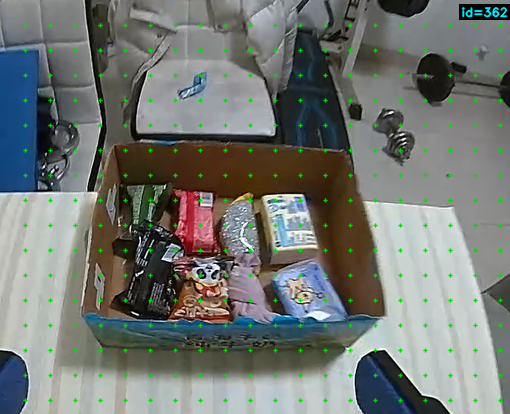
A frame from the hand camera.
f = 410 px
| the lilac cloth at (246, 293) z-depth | 0.505 metres |
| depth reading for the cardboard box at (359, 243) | 0.517 metres |
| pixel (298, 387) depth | 0.482 metres |
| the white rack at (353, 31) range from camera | 1.907 metres |
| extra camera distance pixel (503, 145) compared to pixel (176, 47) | 0.830 metres |
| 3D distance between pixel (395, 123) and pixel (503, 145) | 0.877 metres |
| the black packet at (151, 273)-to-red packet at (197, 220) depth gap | 0.074 metres |
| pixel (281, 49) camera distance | 1.317 metres |
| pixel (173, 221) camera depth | 0.579 metres |
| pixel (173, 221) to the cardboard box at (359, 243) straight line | 0.261 metres |
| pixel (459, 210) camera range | 1.722 metres |
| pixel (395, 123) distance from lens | 1.862 metres |
